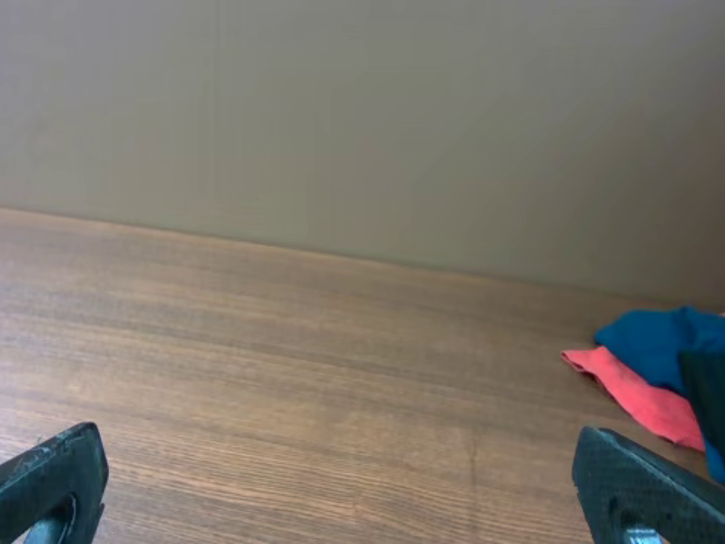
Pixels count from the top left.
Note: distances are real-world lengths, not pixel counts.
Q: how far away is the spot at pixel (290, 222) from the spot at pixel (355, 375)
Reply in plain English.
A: Roughly 25.7 cm in a straight line.
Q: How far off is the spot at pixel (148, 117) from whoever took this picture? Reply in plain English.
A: Its depth is about 56.0 cm.
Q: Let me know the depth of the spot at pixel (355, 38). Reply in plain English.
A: 49.9 cm, roughly.
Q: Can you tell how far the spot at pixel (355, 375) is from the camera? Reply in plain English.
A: The camera is 40.7 cm from the spot at pixel (355, 375).
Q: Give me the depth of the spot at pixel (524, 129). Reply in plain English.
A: 52.2 cm from the camera.
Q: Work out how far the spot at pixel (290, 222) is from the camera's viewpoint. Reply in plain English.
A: Close to 60.2 cm.
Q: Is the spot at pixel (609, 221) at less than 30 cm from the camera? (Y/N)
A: N
